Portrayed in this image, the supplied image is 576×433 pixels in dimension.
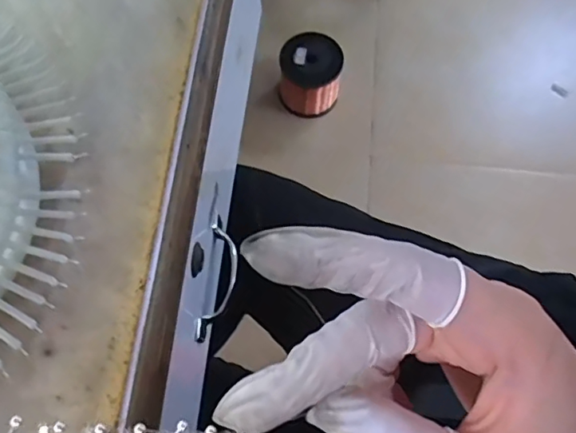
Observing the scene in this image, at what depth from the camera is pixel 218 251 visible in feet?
1.351

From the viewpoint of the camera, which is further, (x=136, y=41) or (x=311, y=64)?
(x=311, y=64)

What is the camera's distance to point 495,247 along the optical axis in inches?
45.90

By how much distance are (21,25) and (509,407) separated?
0.326m

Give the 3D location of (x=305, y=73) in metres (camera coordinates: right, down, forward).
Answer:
(0.037, -0.295, 1.118)

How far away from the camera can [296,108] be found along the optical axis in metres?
1.192

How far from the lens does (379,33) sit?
1.335 m

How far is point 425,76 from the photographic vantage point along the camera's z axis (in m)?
1.270

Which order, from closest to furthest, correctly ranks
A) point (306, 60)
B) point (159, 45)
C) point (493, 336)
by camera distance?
point (493, 336), point (159, 45), point (306, 60)

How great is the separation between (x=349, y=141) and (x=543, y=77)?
1.488 ft

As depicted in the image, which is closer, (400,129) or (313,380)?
(313,380)

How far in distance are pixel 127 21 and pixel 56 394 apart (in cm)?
21.5

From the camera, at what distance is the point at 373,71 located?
125.8 centimetres

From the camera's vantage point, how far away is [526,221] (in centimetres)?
112.4

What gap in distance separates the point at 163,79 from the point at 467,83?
1.069 m

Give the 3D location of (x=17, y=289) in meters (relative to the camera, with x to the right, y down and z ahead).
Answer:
(-0.128, 0.035, 0.257)

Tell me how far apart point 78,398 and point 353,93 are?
1011 mm

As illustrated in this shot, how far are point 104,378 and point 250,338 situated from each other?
300 millimetres

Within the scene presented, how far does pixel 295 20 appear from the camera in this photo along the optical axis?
133.3 cm

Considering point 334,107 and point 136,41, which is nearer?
point 136,41

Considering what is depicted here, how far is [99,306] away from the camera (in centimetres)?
26.9

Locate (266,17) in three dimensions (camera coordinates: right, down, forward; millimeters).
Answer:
(-50, -475, 1294)

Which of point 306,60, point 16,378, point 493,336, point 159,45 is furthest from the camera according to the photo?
point 306,60
